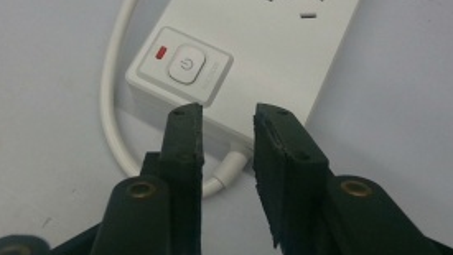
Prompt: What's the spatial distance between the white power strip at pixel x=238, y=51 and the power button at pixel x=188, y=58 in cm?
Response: approximately 2.4 centimeters

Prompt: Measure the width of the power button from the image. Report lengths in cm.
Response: approximately 1.3 centimeters

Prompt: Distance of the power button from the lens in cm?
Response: approximately 16.6 centimeters

